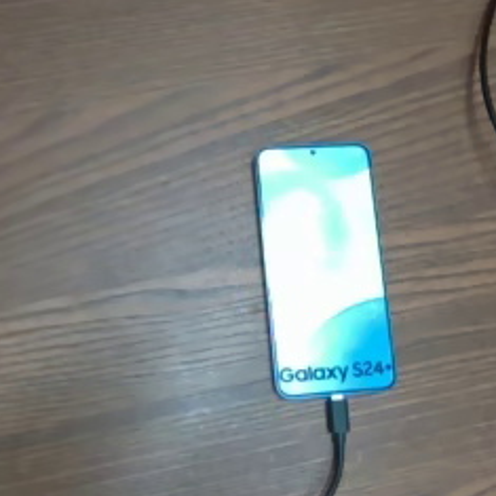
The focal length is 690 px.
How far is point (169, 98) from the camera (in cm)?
44.2
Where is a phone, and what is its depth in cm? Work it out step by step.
Position in the image: (313, 178)
Edges: (312, 145), (336, 393)
Span in pixels = √((336 - 312)² + (393 - 145)²) = 249 px
Physical span ≈ 15.6 cm
Distance from the camera = focal length × physical span / span in pixels = 690 × 15.6 / 249 = 43.2 cm
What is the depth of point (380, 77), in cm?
46.0
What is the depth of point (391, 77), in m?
0.461
